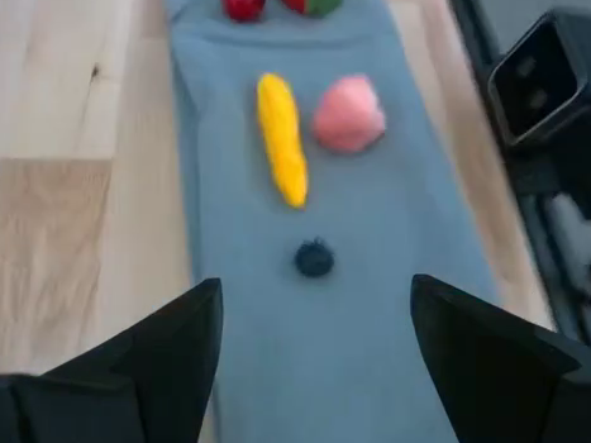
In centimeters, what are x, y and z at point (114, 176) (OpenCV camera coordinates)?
(-7.8, -1.9, 17.2)

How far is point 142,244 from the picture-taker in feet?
0.532

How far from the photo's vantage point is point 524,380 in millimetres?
65

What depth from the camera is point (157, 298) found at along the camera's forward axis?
15.5 centimetres

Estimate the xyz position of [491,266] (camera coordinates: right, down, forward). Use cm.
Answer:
(8.6, 2.0, 18.2)

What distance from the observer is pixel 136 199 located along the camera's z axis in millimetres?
170

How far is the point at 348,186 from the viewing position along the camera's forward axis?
0.595ft

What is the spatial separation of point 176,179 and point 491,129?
16.0cm

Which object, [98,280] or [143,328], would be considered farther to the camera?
[98,280]

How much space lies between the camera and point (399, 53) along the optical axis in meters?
0.221

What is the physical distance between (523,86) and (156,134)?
169 millimetres

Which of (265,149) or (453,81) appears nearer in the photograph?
(265,149)

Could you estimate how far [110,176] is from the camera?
0.172 metres

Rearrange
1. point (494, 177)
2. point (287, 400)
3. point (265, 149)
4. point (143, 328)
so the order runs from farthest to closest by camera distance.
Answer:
point (494, 177) → point (265, 149) → point (287, 400) → point (143, 328)

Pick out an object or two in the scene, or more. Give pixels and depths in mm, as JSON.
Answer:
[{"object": "grey mat", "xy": [400, 282], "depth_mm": 166}, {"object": "dark berry", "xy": [313, 258], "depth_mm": 160}]

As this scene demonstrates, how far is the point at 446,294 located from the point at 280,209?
92mm

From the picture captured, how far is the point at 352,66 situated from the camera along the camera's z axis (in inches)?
8.11

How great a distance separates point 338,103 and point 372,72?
0.149ft
